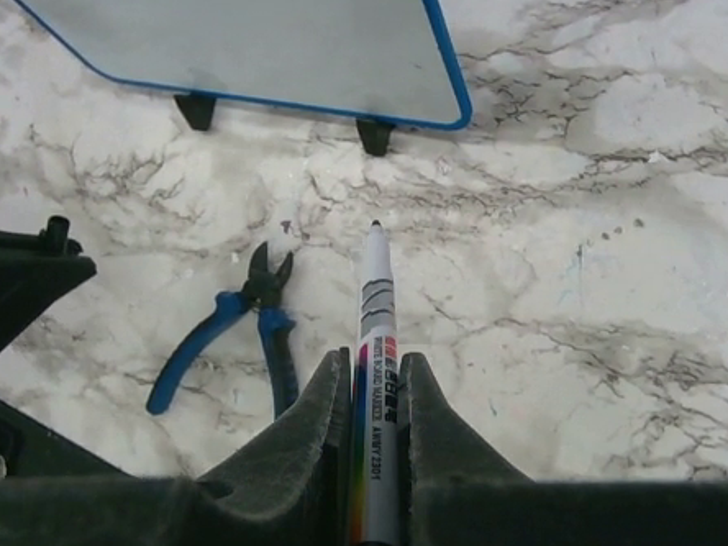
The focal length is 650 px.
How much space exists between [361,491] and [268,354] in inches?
12.54

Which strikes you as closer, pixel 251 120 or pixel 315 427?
pixel 315 427

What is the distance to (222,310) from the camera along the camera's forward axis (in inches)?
16.95

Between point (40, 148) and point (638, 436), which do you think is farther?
point (40, 148)

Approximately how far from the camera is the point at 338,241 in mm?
423

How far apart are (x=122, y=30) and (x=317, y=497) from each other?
41.3 cm

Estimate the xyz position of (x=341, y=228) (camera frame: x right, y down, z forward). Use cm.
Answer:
(-1.4, -2.9, 42.3)

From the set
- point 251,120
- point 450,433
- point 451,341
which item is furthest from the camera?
point 251,120

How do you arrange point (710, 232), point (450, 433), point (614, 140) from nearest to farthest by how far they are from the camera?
point (450, 433), point (710, 232), point (614, 140)

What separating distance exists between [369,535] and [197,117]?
1.345 feet

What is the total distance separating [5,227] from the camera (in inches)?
21.92

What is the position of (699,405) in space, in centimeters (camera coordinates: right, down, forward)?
(17.6, 7.0, 32.4)

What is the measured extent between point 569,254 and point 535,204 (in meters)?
0.036

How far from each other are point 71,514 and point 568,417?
34.9cm

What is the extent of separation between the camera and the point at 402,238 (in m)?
0.404

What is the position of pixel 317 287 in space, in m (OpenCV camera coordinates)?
(-0.030, 0.010, 0.426)

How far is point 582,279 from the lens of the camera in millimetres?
355

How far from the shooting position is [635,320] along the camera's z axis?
341mm

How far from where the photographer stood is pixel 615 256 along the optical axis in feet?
1.144

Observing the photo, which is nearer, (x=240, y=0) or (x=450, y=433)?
(x=450, y=433)

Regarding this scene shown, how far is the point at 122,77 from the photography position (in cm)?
48.1

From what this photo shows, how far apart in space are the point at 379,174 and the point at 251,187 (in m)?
0.097

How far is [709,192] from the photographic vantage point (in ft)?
1.087
